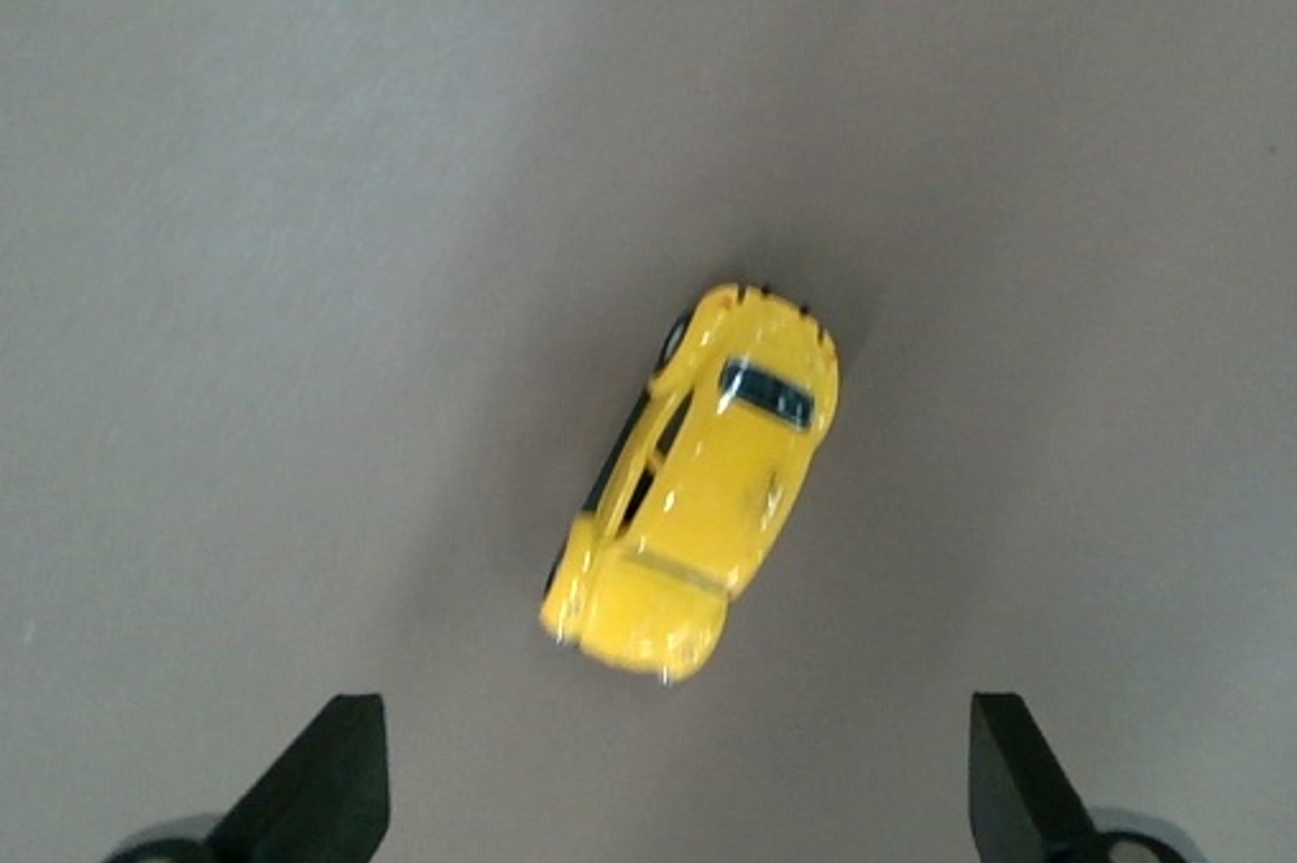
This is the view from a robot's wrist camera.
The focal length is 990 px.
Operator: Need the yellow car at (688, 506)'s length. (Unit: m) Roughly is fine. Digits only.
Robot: 0.10
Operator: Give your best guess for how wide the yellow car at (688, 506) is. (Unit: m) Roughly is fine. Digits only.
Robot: 0.05
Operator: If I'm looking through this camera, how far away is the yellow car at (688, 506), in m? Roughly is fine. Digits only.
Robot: 0.24
